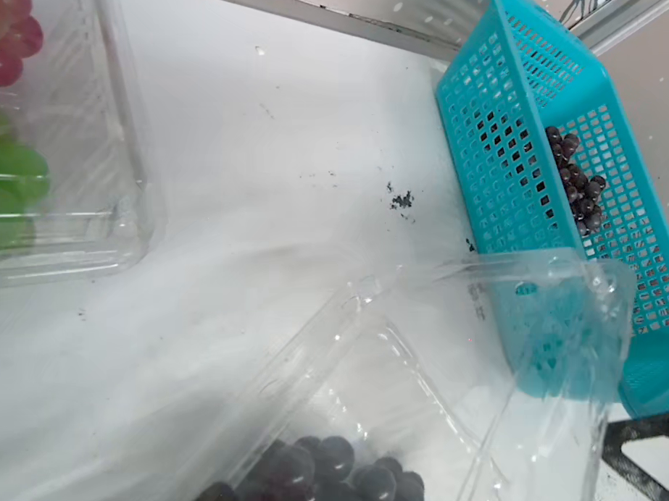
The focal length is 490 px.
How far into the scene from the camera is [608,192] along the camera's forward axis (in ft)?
1.668

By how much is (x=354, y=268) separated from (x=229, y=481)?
0.134 metres

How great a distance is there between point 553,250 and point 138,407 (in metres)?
0.257

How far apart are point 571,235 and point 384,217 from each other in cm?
13.4

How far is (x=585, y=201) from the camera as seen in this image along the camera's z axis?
48.6 centimetres

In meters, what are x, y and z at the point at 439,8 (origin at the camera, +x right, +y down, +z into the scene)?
(0.109, -0.237, 0.489)

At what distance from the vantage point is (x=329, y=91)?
1.219 feet

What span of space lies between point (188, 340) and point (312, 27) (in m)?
0.242

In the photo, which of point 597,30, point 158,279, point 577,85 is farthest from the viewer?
point 597,30

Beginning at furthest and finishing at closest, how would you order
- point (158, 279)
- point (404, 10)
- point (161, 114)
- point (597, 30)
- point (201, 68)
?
1. point (597, 30)
2. point (404, 10)
3. point (201, 68)
4. point (161, 114)
5. point (158, 279)

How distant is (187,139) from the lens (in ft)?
0.952

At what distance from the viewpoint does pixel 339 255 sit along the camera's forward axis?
0.322 meters

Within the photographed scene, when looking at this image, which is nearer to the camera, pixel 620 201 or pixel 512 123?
pixel 512 123

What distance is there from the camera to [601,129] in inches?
20.26

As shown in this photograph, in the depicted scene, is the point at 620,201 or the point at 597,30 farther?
the point at 597,30

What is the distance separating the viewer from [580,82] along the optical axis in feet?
1.695

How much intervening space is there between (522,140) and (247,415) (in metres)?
0.254

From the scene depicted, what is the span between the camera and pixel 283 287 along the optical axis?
0.292 metres

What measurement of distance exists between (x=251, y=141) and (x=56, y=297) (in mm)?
127

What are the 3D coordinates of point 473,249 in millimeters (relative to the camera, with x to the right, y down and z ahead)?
(122, -1, 412)

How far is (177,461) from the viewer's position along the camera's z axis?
235 mm

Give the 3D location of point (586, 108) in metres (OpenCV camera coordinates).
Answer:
(0.301, -0.162, 0.528)

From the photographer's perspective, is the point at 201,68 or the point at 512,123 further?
the point at 512,123
